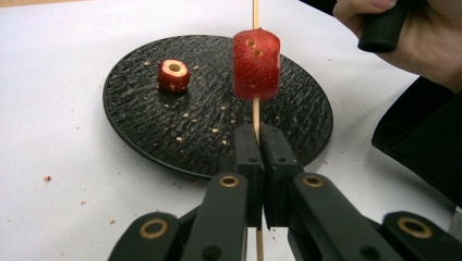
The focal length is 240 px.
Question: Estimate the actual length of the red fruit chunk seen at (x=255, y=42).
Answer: Around 2.6 centimeters

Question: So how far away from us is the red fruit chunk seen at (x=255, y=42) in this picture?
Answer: Around 9.1 centimeters

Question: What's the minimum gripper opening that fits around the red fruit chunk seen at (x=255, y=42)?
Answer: Around 1.8 centimeters

